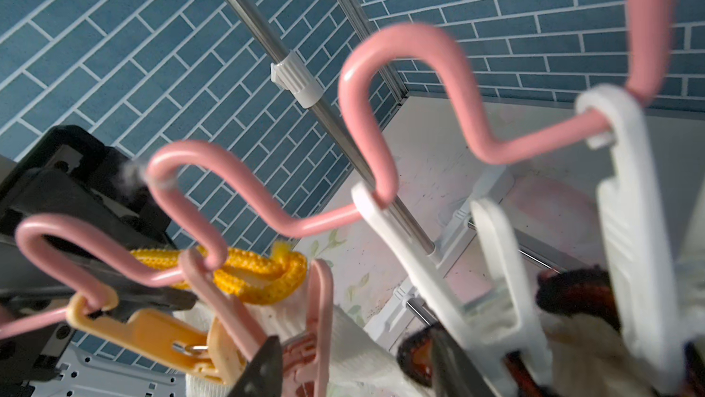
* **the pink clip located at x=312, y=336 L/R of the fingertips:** left
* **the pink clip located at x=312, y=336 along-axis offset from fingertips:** 0.01 meters
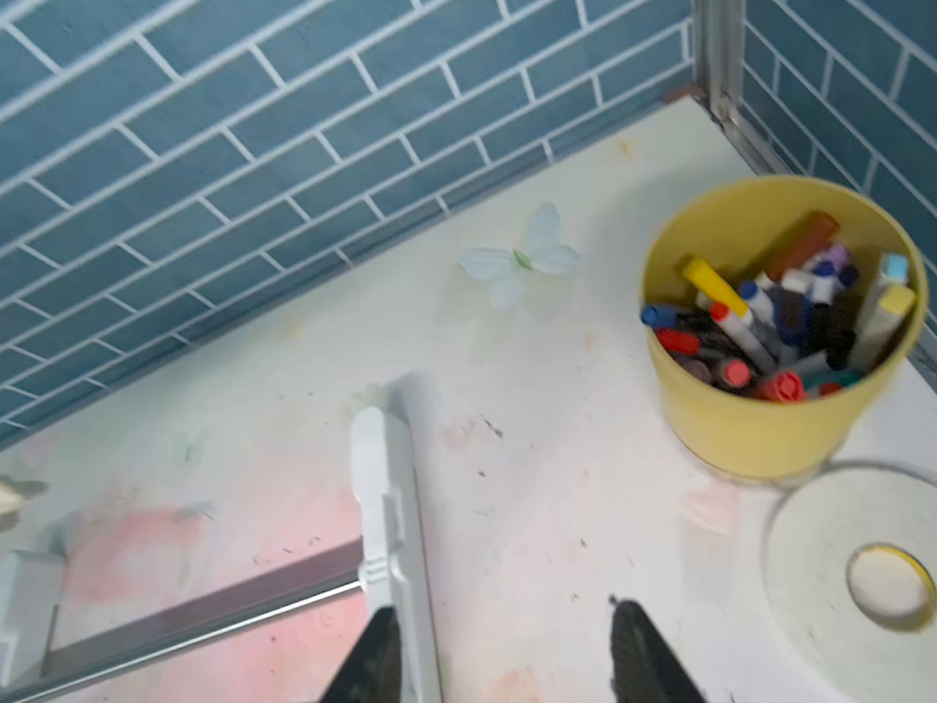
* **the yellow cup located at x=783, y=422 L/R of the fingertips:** right
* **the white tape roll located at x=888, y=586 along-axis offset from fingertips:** 0.14 meters
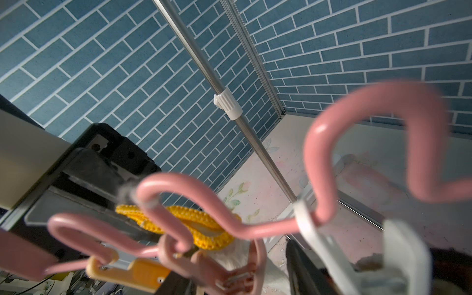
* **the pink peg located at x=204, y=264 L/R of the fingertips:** left
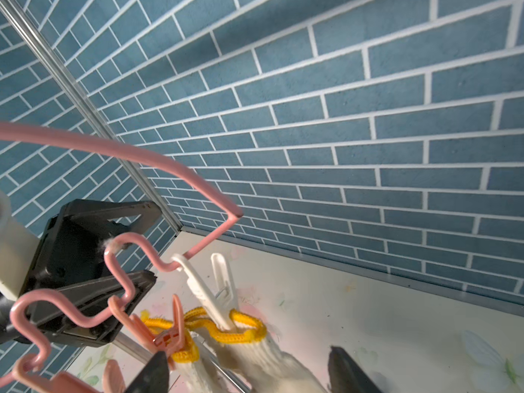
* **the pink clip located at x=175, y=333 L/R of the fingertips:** left
